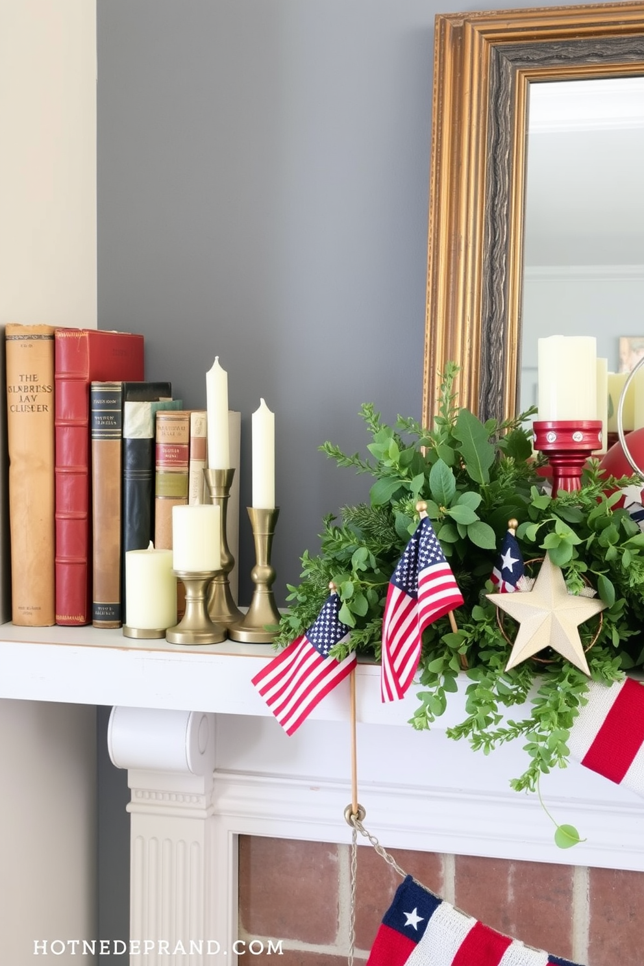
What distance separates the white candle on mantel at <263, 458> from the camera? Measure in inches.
45.7 inches.
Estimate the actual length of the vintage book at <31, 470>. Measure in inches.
10.7 inches.
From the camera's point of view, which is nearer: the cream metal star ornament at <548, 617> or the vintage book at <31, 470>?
The cream metal star ornament.
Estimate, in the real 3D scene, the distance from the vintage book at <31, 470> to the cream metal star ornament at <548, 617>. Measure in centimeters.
48.7 centimeters.
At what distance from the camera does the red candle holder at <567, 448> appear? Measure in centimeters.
106.6 centimeters.
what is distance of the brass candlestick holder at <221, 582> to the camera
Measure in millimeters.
1194 millimeters.
